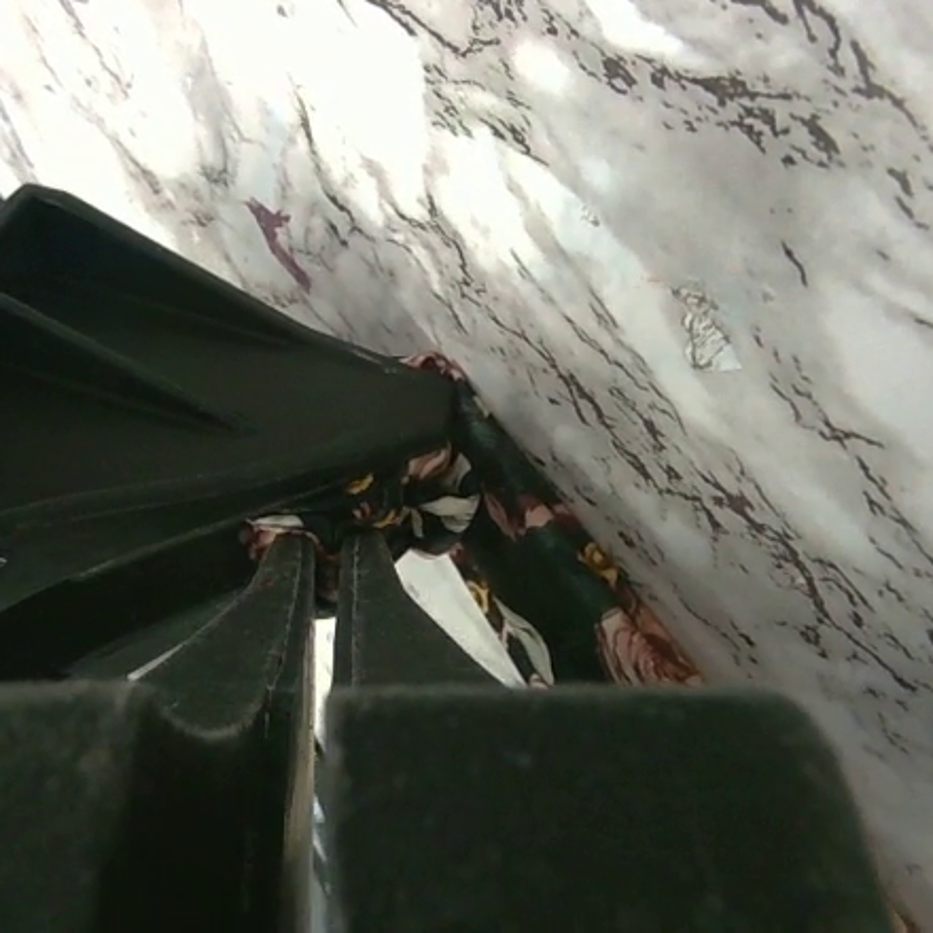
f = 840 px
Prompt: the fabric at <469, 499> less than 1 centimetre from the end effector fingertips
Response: no

